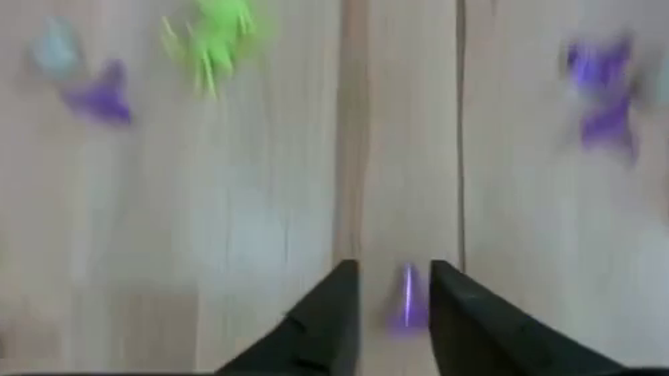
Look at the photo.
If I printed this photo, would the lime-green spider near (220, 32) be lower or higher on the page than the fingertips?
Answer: higher
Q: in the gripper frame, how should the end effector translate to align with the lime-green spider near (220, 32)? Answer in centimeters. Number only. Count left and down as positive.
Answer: (+6.0, -6.1)
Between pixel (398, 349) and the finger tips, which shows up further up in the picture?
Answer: the finger tips
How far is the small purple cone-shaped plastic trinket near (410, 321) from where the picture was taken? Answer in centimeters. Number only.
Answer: 14.6
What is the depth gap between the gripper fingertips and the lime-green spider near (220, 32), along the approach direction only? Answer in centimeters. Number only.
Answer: 6.7
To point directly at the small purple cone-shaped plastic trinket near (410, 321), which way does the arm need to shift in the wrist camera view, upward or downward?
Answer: down
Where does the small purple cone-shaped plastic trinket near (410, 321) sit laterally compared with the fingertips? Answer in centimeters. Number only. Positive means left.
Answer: -0.6
